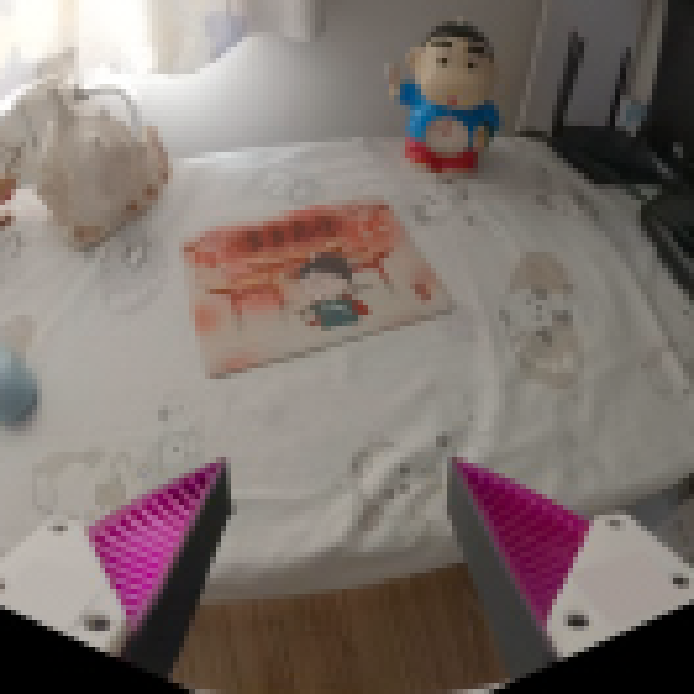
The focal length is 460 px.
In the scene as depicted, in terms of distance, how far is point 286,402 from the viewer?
40.7 centimetres

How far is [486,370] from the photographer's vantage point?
436 mm

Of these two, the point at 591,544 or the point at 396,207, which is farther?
the point at 396,207

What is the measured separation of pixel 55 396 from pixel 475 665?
3.524 feet

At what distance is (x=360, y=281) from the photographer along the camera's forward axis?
0.494 m

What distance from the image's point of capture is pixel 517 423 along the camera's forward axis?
15.88 inches

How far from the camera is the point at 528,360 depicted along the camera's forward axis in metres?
0.445

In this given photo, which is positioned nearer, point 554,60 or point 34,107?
point 34,107

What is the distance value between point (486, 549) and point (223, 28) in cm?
77.5

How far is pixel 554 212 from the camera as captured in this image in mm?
589

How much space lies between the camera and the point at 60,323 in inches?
17.14

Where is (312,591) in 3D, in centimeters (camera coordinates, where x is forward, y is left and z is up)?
(34.0, 2.7, -20.3)

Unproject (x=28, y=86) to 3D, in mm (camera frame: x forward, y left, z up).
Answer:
(585, 590, 455)

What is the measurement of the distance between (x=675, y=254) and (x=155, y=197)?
2.402 feet

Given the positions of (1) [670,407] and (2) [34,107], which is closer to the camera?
(1) [670,407]

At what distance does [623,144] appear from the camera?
681mm

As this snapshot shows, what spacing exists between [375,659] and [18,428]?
3.080ft

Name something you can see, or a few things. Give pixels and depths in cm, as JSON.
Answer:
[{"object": "white patterned cloth", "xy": [386, 417], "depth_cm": 40.4}, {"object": "white cup", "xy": [2, 375], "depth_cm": 35.1}]
